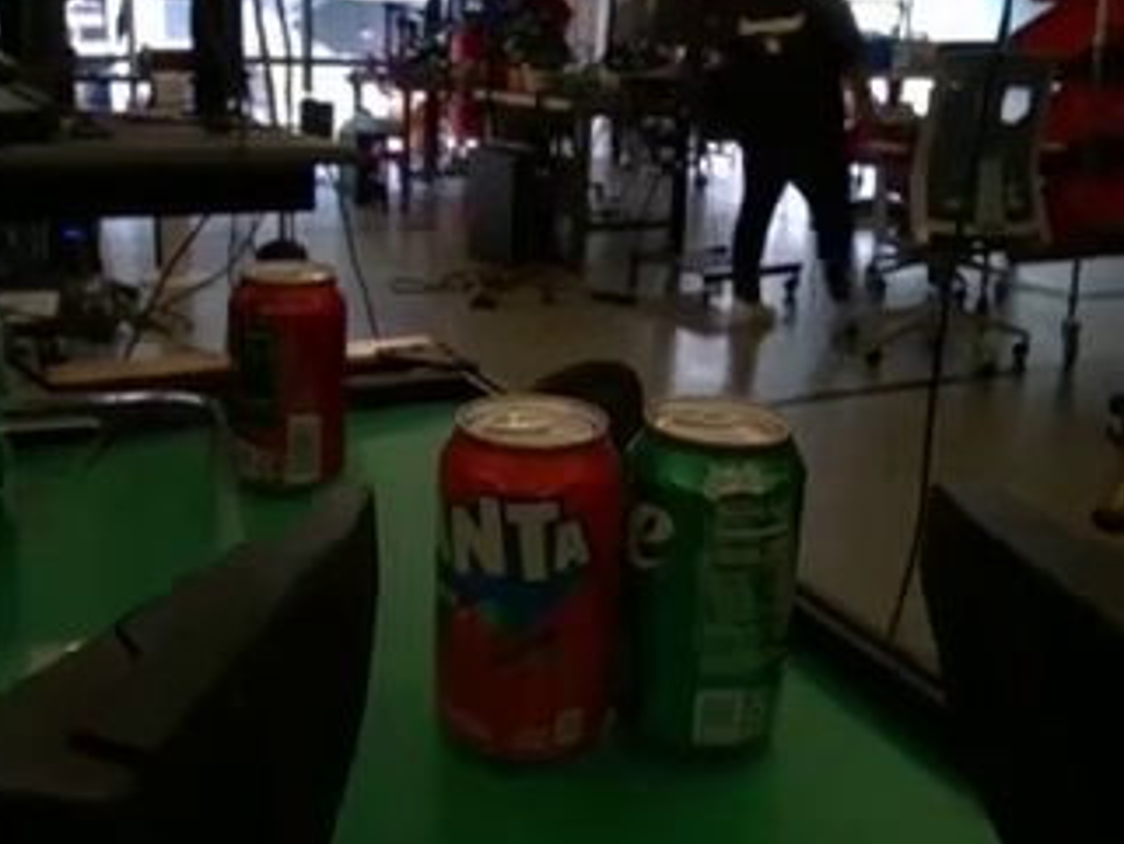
<question>Which direction word would guide someone correctly about where the red can @ (530, 576) is relative to the green can @ (716, 576), left or right?</question>
<answer>left</answer>
<question>Which piece, right or left, would the red can @ (530, 576) land in if the picture were sliced top to bottom at a point between the red can @ (530, 576) and the green can @ (716, 576)?</question>
<answer>left</answer>
